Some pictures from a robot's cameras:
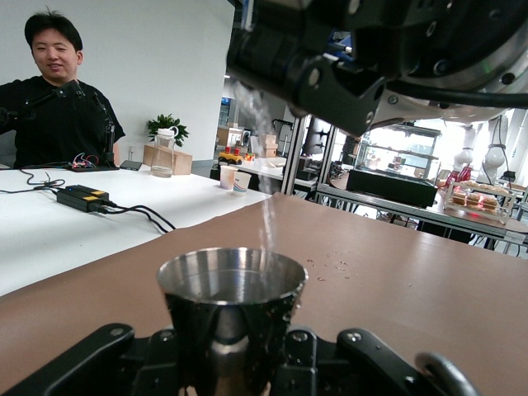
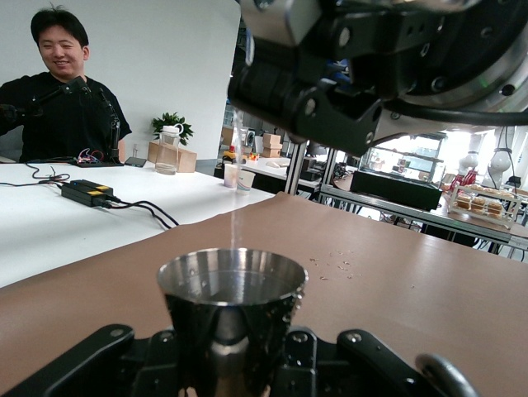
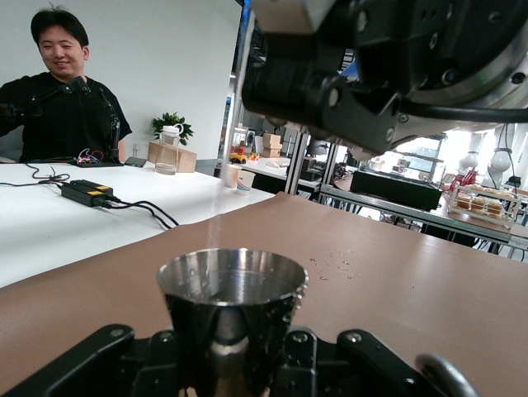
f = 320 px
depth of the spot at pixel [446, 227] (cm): 166.9
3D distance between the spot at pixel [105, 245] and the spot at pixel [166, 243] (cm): 11.0
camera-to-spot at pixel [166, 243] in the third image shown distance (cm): 63.5
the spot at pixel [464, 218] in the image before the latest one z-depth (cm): 177.6
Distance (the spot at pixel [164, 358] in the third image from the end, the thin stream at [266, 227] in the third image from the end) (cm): 79.3
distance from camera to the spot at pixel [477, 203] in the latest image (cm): 181.5
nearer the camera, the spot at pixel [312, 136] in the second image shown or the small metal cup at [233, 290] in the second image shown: small metal cup at [233, 290] in the second image shown
